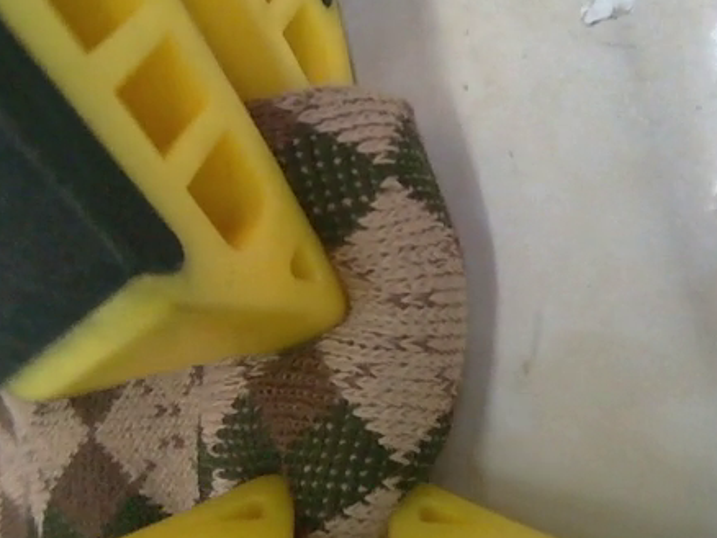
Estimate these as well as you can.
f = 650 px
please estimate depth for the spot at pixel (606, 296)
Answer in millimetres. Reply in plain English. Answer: The spot at pixel (606, 296) sits 86mm from the camera.
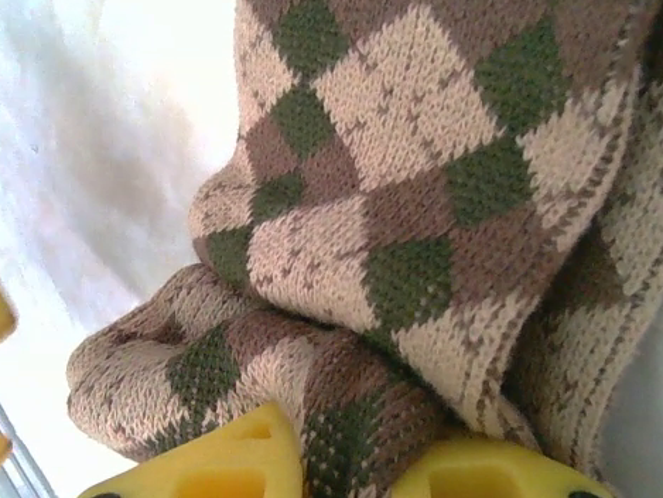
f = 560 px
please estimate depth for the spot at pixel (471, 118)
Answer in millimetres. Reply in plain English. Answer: The spot at pixel (471, 118) sits 73mm from the camera.
